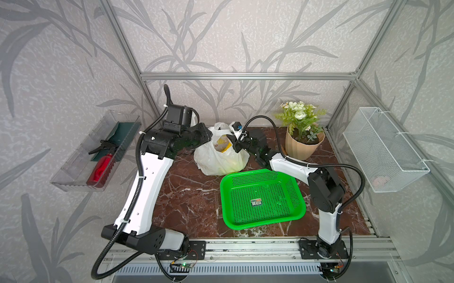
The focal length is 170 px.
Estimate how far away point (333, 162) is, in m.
1.055
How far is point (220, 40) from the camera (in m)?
0.844
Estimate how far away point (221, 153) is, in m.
0.845
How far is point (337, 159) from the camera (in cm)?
107.2
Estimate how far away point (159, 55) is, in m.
0.890
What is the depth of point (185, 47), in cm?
86.0
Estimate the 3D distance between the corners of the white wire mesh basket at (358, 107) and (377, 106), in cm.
9.8
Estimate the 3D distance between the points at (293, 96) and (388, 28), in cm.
50.6
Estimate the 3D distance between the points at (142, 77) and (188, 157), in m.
0.513
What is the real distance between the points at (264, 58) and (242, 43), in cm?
13.8
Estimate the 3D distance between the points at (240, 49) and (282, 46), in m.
0.210
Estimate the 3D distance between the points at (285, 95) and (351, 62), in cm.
37.3
